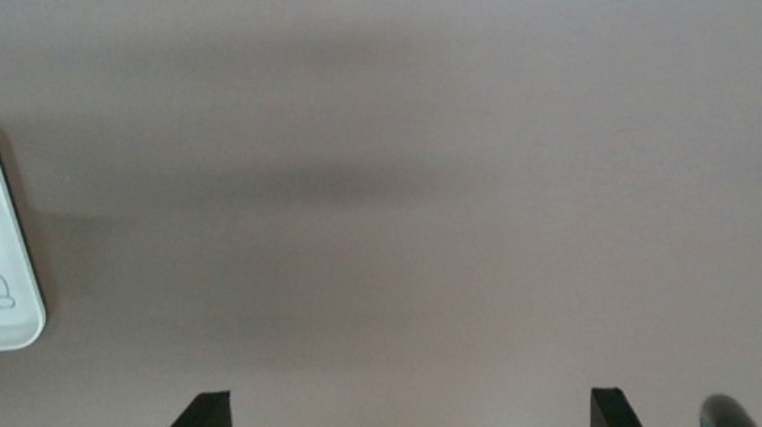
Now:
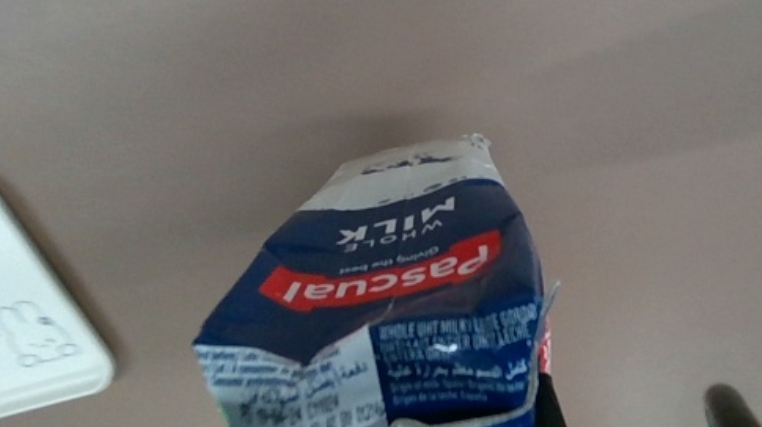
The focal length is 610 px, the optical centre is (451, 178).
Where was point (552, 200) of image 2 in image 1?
[481, 252]
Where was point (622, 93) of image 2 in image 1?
[554, 177]
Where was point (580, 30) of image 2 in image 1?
[532, 121]
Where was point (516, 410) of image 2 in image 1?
moved
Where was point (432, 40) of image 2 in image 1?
[416, 101]
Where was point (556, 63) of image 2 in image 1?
[508, 142]
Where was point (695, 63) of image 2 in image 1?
[612, 166]
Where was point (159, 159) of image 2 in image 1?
[156, 145]
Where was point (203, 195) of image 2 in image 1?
[185, 185]
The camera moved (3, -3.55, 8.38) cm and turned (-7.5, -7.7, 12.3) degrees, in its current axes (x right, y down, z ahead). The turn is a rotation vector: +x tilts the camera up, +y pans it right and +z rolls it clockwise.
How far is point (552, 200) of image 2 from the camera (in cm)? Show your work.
Match in image 1: (481, 252)
Lens distortion: small
Corrected for the turn = (481, 252) rotated by (7.5, 7.7, -12.3) degrees = (570, 156)
Shift in y = 156 − 200 = -44 px
Pixels from centre = 156 − 178 = -22 px
Depth = (focal length × move down − pixels from centre × move ahead) / shift = (610 × (-3.55) − (-22) × 8.38) / (-44) = (-2165.5 − (-184.36)) / (-44) = -1981.14 / (-44) = 45.0 cm
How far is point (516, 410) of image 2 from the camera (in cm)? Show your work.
Match in image 1: it moved, so can't triangulate
Depth ≈ 11.6 cm
